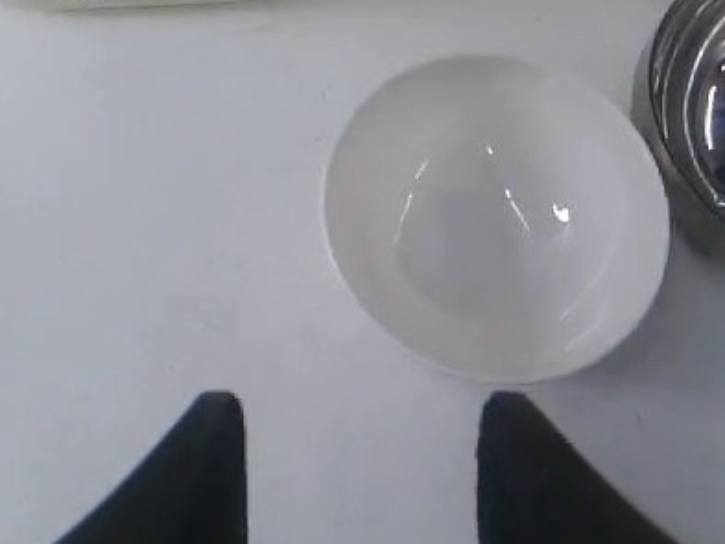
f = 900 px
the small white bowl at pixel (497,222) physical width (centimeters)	11.1
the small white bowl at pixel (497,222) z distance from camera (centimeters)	34.1
